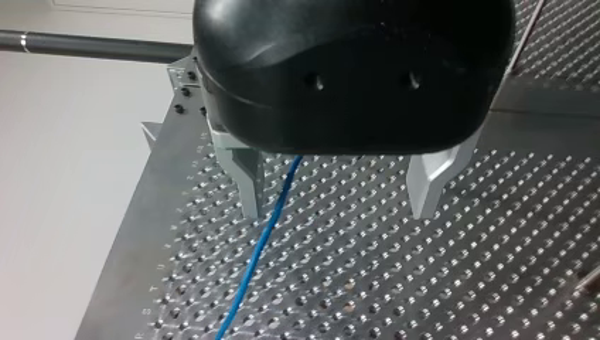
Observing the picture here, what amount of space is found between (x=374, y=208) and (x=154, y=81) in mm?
1462

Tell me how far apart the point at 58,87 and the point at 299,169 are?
1.559 meters

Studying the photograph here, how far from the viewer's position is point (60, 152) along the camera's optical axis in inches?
57.47

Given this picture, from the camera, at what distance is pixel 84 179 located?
4.609ft

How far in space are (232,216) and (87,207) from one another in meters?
1.124

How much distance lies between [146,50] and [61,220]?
36.33 inches

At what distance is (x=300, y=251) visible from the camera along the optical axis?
15.12 inches

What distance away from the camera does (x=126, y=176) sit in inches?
56.17

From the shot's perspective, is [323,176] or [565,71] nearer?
[323,176]

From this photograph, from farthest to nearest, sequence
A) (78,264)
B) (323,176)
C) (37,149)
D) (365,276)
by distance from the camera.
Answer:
1. (37,149)
2. (78,264)
3. (323,176)
4. (365,276)

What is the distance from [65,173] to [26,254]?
0.290 meters

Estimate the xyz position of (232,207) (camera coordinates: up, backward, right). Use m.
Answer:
(-0.027, -0.413, -0.068)

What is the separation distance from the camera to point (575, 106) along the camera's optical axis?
0.515m

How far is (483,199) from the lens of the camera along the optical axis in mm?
425

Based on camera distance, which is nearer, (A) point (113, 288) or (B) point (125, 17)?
(A) point (113, 288)

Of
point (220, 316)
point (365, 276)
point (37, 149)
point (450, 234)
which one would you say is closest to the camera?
point (220, 316)

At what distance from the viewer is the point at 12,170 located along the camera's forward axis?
141.1cm

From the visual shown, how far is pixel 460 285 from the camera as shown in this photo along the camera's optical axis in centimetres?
36.7

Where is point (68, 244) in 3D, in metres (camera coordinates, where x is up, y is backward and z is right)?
(-0.190, -1.271, -0.691)

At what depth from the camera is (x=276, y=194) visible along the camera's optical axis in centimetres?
42.6

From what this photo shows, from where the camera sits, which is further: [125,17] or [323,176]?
[125,17]

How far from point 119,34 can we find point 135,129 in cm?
45.8

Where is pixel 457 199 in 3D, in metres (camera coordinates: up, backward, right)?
(-0.019, -0.425, 0.152)
